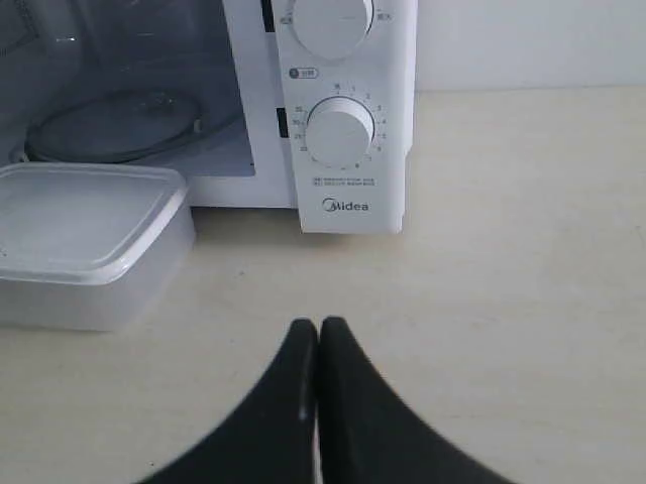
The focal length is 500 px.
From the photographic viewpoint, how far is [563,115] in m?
0.57

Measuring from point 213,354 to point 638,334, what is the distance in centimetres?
27.5

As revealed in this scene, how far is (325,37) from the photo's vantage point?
0.971 feet

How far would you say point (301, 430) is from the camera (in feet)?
0.24

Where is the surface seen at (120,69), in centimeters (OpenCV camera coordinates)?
(-25.4, -19.3, 63.5)

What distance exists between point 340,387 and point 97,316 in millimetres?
313

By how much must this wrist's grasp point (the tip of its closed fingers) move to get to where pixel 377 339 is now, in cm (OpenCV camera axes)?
(3.6, 4.6, 21.4)

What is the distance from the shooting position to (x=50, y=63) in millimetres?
619

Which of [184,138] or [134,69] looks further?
[134,69]

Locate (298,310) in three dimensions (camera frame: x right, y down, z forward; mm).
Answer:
(-17, 65, 362)

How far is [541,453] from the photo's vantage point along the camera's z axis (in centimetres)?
26.4

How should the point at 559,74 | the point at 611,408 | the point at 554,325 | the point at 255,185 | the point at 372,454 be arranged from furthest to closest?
the point at 559,74
the point at 255,185
the point at 554,325
the point at 611,408
the point at 372,454

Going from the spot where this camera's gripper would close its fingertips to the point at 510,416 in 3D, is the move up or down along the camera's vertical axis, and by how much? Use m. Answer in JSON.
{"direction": "down", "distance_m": 0.076}

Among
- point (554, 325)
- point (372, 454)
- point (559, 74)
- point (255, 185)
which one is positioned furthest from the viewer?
point (559, 74)

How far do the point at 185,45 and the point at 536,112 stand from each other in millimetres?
430

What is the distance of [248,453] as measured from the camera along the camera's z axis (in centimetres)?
6.5

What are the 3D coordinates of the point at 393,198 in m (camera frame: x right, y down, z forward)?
(0.054, -0.017, 0.374)

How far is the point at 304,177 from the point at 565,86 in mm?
435

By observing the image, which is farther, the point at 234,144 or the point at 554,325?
the point at 234,144

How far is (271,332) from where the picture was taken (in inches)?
13.63

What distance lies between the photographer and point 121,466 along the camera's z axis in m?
0.28

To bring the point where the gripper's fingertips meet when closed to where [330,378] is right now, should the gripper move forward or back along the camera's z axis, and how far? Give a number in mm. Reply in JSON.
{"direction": "back", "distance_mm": 28}

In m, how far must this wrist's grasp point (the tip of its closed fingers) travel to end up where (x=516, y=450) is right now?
0.20

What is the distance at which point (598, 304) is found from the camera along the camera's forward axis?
34.3 cm

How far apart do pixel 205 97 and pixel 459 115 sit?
296 millimetres

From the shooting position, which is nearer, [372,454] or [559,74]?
[372,454]

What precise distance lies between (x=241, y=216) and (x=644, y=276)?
326 mm
